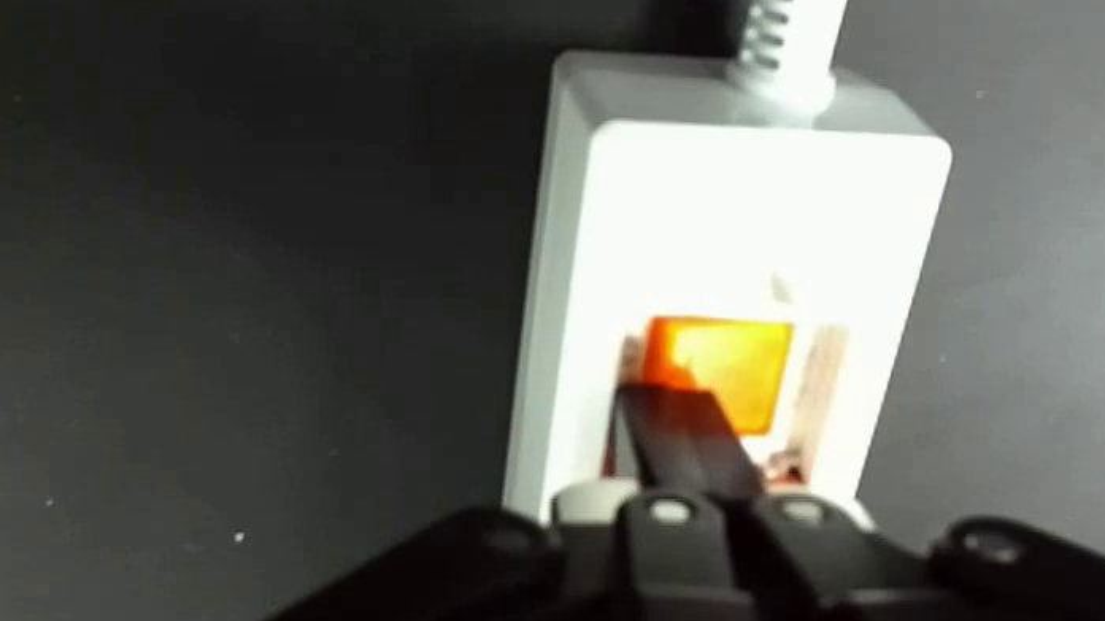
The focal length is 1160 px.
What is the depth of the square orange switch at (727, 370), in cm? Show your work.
Real span ≈ 2.2 cm
Opposite edges: (638, 351), (784, 383)
Span in pixels = √((784 - 638)² + (383 - 351)²) = 149 px
Distance from the camera = focal length × real span / span in pixels = 1160 × 2.2 / 149 = 17.1 cm
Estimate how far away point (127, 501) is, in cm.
22.0
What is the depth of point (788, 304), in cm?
16.9
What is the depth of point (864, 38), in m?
0.186
